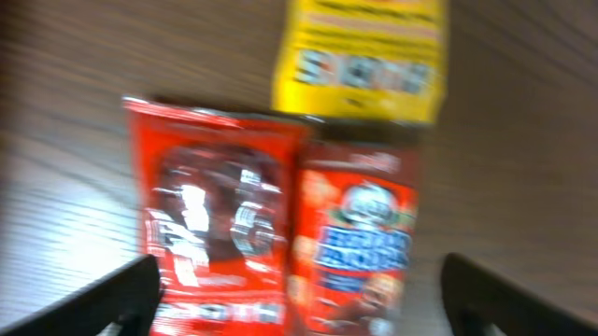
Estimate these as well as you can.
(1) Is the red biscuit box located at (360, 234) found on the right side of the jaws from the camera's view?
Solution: yes
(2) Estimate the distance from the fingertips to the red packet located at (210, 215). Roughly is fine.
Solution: around 11 centimetres
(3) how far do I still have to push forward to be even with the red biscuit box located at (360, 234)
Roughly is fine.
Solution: around 9 centimetres
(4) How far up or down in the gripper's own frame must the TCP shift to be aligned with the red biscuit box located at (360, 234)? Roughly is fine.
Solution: 5 centimetres down
